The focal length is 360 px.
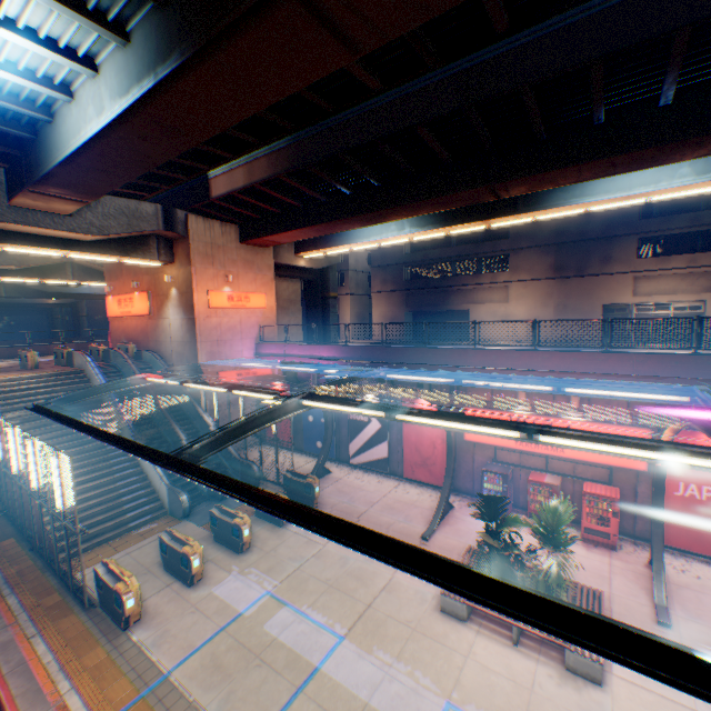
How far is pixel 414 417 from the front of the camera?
6.26m

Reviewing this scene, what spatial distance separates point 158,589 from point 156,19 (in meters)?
15.5

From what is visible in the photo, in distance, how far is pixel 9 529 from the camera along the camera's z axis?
15508mm

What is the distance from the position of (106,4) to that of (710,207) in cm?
3707

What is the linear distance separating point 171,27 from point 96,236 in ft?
44.5

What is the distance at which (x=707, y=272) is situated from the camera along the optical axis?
87.0 feet

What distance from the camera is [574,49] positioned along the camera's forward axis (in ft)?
31.7

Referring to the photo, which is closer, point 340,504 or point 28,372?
point 340,504

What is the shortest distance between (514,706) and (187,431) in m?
18.9

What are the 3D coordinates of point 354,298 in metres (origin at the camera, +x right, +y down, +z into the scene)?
(-0.07, -7.36, 45.75)

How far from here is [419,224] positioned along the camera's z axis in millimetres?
22031

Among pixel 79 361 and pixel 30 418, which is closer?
pixel 30 418

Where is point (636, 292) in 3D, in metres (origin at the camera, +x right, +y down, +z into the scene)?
(22.91, -5.13, 29.03)

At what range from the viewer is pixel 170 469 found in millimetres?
5246

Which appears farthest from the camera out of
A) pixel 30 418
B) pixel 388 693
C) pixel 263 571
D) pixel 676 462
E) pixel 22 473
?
pixel 30 418

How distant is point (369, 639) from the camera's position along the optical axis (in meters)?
9.66

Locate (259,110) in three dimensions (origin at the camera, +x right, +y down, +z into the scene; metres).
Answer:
(-2.38, -6.07, 8.80)

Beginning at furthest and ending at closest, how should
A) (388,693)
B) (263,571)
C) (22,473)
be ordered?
(22,473)
(263,571)
(388,693)

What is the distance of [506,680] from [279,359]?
13355 mm

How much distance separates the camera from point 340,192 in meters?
18.7

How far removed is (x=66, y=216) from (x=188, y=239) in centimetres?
577

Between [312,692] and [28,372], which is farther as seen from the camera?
[28,372]

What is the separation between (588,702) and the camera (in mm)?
7934
